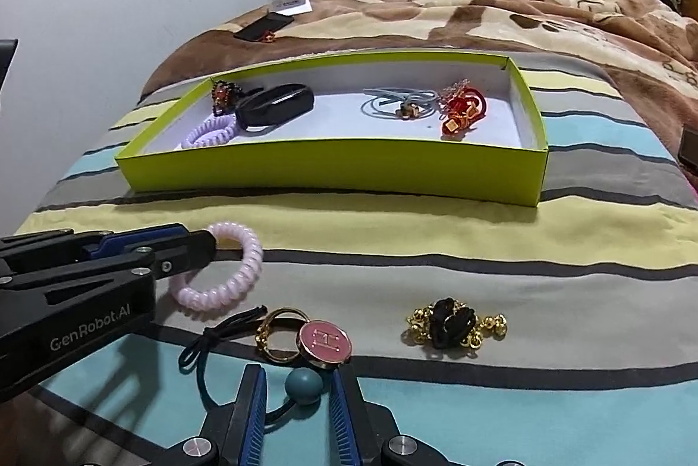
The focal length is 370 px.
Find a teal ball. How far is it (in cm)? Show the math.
Location: (303, 383)
Endpoints: (285, 386), (323, 386)
Size in the image = 323 - 285 = 38 px
True size ≈ 1.3 cm
Distance from the camera = focal length × true size / size in the image = 370 × 1.3 / 38 = 12.7 cm
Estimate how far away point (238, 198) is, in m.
0.213
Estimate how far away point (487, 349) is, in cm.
11.8
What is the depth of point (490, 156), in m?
0.141
